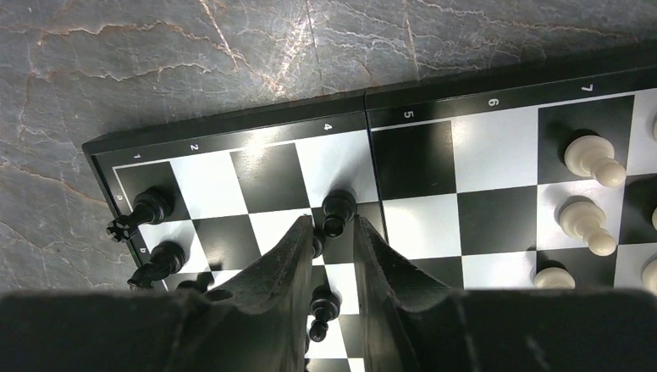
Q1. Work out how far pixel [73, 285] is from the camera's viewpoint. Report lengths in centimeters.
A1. 24.9 centimeters.

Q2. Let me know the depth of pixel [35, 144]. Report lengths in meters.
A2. 0.205 meters.

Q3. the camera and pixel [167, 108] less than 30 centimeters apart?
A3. Yep.

